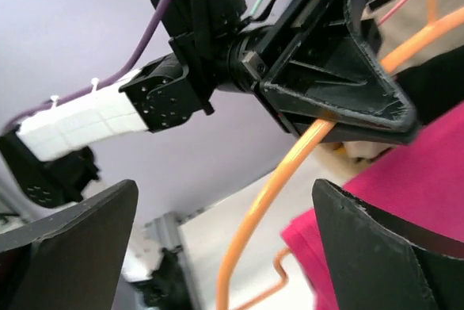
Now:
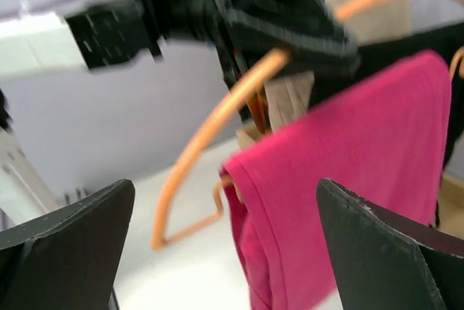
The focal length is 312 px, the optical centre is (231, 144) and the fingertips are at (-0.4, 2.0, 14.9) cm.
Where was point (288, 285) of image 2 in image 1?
out of view
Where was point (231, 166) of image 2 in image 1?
[289, 234]
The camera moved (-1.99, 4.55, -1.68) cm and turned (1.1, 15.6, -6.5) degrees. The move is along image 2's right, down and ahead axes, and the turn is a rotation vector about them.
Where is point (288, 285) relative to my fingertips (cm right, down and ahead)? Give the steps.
Same point in image 1: out of view, so can't triangulate
Estimated depth ≈ 26.7 cm
Right of the camera = (x - centre x) × depth / focal length = (288 - 231) × 26.7 / 312 = 4.9 cm
Down from the camera = (y - centre y) × depth / focal length = (285 - 144) × 26.7 / 312 = 12.1 cm
From the fingertips = (right, down, depth) - fingertips = (4.9, 12.1, 26.7) - (-0.4, 2.0, 14.9) = (5.3, 10.1, 11.8) cm
Would the fingertips close on that exact spot? no
